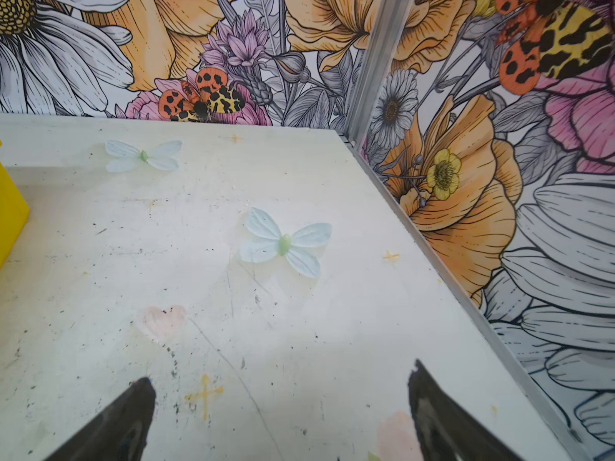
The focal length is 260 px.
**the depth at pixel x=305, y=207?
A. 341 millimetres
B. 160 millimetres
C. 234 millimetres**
A.

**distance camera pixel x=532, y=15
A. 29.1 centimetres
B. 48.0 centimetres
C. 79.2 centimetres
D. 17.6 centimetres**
A.

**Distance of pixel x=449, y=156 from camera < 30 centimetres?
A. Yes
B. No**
B.

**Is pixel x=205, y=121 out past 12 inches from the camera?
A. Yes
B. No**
A.

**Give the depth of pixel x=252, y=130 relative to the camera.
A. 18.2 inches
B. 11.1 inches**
A.

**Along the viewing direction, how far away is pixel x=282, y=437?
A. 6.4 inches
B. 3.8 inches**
A.

